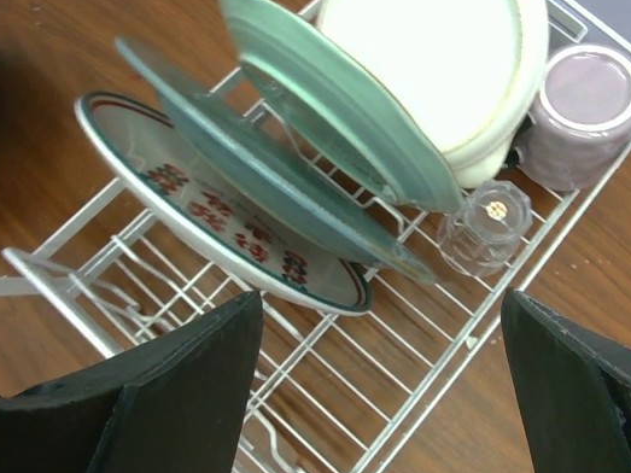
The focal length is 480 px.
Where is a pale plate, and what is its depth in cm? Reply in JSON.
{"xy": [311, 83], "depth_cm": 23.1}
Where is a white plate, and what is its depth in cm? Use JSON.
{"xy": [445, 24], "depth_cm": 32.8}
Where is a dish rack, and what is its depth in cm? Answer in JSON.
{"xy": [346, 386], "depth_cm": 40.2}
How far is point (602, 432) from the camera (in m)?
0.08
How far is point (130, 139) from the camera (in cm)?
25.6
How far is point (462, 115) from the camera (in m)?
0.34
